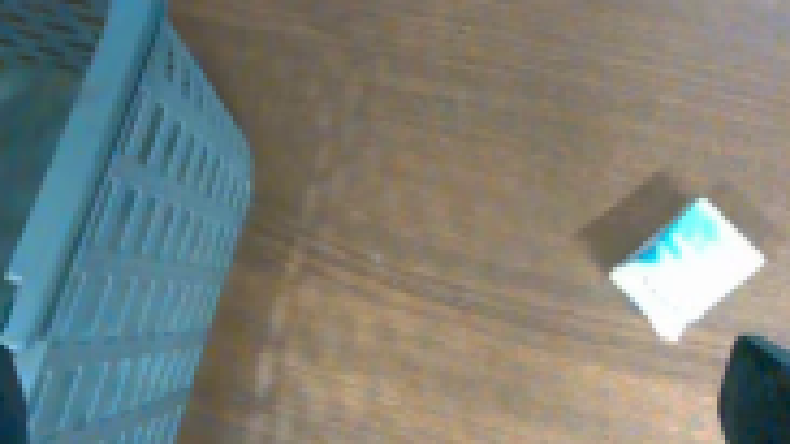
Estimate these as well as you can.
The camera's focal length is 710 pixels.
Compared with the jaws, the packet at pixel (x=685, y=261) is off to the right.
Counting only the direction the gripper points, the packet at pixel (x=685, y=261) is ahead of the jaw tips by 0.27 meters.
